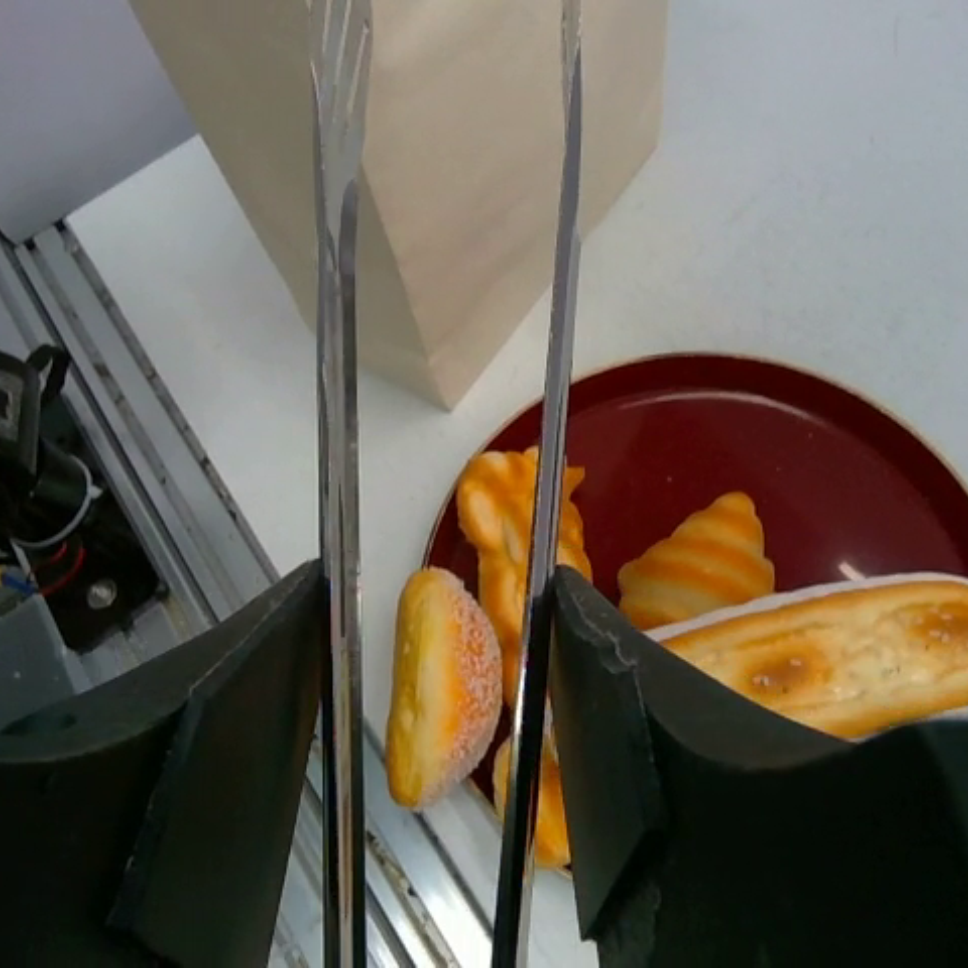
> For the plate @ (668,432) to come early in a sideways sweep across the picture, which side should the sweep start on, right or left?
right
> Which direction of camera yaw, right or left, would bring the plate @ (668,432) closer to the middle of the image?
right
